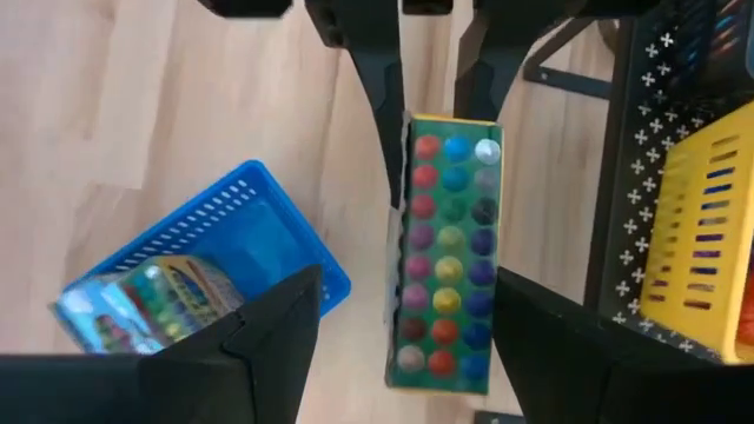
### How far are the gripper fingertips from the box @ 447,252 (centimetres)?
1.8

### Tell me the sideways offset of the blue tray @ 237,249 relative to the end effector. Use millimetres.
left 120

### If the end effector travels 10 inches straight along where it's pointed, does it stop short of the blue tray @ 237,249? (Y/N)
N

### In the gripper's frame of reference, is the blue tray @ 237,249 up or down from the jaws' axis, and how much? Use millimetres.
down 78

